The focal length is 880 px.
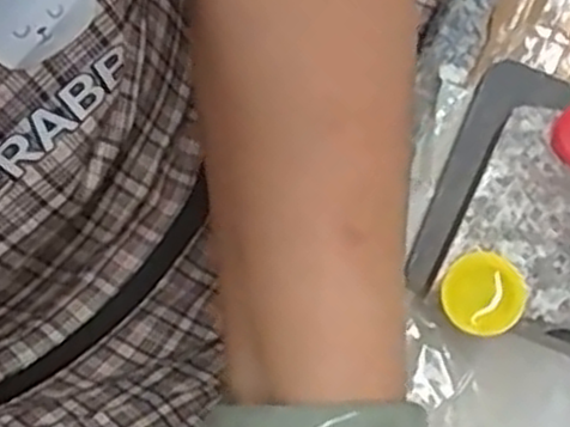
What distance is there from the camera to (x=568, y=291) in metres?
0.307

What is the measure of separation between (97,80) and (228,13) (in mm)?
47

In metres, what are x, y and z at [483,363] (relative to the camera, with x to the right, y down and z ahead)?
(0.076, 0.057, 0.334)

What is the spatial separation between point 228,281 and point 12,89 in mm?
84

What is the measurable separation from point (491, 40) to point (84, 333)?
0.215 metres

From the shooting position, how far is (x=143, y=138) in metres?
0.357

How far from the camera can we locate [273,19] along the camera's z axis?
0.266 m

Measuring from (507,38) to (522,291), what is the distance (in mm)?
126

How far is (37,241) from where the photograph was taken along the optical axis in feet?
0.920

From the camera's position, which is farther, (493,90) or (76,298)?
(76,298)

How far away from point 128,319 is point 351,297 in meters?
0.161

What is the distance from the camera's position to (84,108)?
0.858 ft

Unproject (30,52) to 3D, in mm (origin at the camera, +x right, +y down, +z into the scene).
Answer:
(-68, -43, 241)

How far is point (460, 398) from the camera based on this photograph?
1.084 feet

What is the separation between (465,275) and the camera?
0.305 meters

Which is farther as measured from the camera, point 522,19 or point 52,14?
point 522,19

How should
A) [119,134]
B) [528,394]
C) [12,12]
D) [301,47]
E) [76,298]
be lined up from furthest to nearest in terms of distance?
1. [76,298]
2. [528,394]
3. [119,134]
4. [301,47]
5. [12,12]

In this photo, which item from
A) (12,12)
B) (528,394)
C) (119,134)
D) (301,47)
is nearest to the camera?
(12,12)

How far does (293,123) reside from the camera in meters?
0.258

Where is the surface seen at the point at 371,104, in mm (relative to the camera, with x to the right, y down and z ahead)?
(26, -32, 261)

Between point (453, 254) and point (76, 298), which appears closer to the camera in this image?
point (453, 254)

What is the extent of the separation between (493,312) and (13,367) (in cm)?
20.3

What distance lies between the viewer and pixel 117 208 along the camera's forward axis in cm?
35.5
